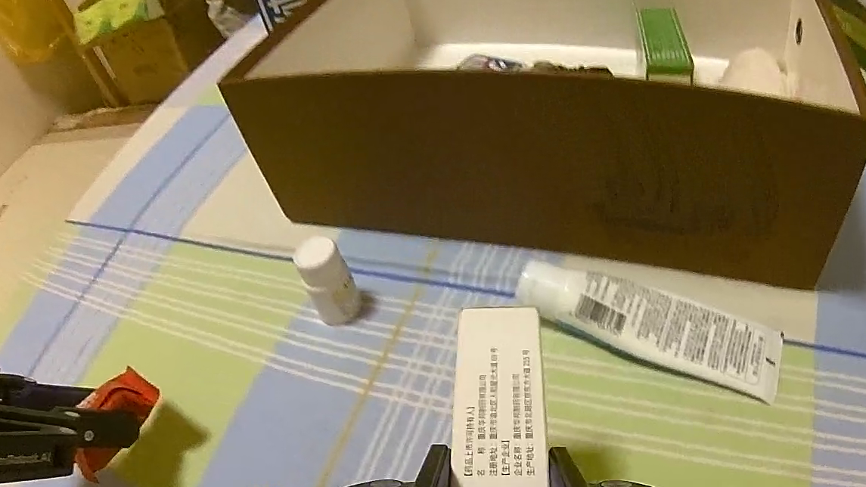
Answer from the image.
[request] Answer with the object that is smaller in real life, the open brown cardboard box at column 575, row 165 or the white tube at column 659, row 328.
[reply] white tube
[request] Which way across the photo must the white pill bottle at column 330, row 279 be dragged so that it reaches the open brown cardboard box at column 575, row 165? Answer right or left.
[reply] right
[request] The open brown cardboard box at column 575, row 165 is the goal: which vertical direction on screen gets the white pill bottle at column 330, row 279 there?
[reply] up
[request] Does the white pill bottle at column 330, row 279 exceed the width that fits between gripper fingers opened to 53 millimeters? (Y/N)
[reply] N
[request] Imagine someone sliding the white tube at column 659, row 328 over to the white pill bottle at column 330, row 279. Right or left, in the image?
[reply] left
